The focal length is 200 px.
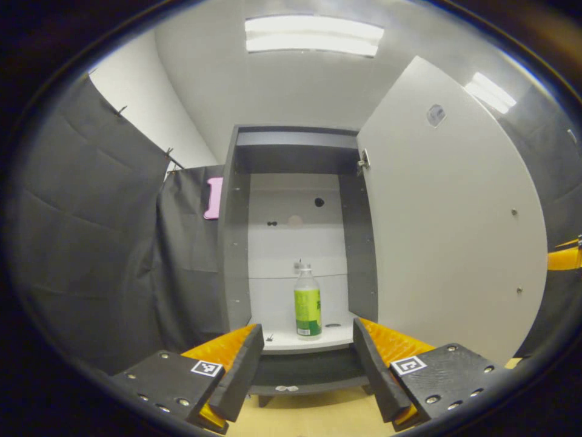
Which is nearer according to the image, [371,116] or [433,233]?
[433,233]

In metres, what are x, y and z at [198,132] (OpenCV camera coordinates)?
(-1.249, -1.304, 2.139)

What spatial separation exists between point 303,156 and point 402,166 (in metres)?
0.345

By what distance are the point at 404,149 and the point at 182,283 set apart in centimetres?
111.6

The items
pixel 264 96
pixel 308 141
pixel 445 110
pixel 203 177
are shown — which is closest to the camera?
pixel 445 110

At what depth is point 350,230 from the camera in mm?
613

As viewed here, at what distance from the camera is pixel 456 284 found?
174mm

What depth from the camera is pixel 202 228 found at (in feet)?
3.370

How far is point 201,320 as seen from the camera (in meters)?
0.799

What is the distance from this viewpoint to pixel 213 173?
1.202 m

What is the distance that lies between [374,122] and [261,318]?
0.745m

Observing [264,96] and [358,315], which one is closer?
[358,315]

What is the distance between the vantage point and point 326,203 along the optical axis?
2.378 feet

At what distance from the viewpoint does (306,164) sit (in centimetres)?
65.2

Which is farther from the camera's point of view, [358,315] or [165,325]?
[165,325]

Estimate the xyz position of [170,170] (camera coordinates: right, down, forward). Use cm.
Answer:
(-95.1, -42.9, 127.0)

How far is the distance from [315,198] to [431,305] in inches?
22.91

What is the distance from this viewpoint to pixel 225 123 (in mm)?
2110

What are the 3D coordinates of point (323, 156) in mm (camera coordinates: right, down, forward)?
(101, -221, 578)

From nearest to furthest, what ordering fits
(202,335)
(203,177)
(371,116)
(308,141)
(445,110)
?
1. (445,110)
2. (371,116)
3. (308,141)
4. (202,335)
5. (203,177)

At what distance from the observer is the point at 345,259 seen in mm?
658

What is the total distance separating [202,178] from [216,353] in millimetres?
1292

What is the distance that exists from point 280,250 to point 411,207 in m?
0.464
